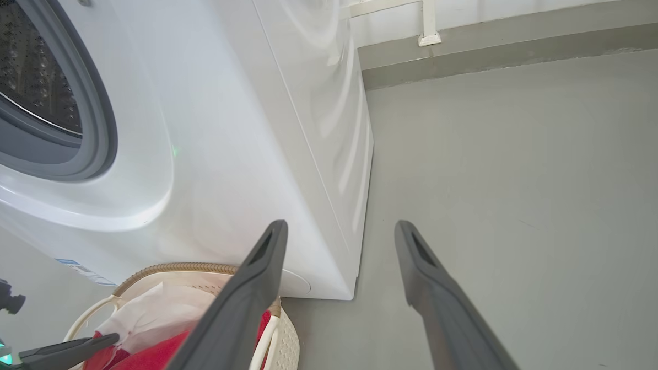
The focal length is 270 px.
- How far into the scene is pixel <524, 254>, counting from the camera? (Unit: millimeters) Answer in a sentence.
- From the viewpoint of this photo, pixel <524, 254> is 432 mm away.
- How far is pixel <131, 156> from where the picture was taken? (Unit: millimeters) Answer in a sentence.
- The estimated depth of pixel <131, 156> from the camera is 299 mm.
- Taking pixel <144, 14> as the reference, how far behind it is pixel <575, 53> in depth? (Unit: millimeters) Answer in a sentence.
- The depth gap between pixel <144, 14> and the farther pixel <575, 53> is 661 mm.
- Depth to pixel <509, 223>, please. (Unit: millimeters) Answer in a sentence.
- Seen from the camera, pixel <509, 223> lies at a depth of 484 mm.
